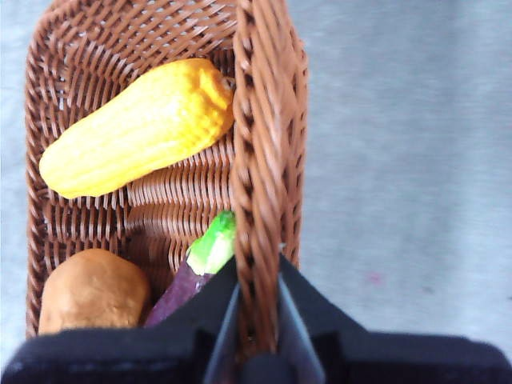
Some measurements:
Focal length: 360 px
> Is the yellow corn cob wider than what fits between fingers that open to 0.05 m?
No.
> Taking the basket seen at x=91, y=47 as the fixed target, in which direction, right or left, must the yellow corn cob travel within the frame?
Left.
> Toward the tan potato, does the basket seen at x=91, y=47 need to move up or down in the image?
Down.
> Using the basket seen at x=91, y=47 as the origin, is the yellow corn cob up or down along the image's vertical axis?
Down.
